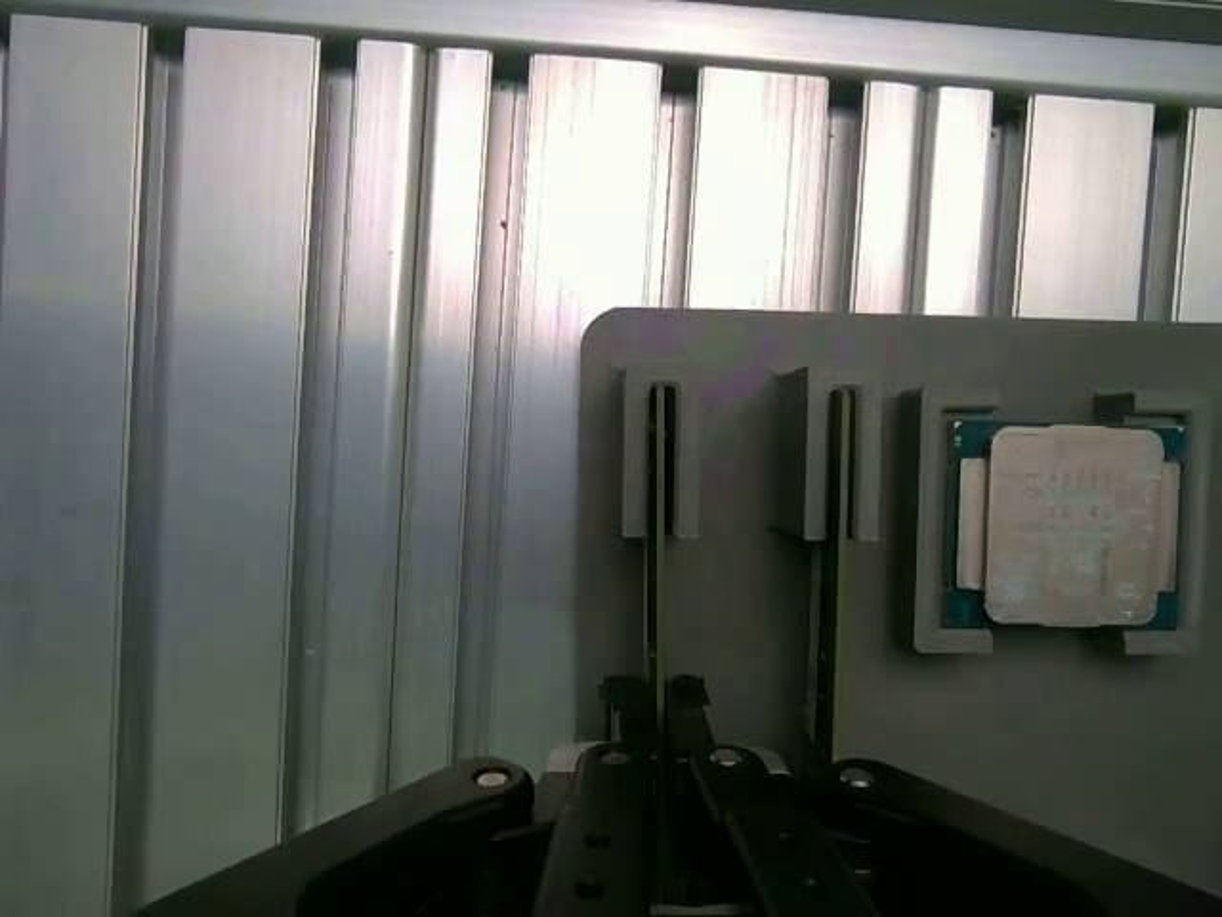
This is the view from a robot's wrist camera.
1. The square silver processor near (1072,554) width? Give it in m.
~0.038 metres
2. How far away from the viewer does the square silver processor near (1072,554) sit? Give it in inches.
~6.3 inches
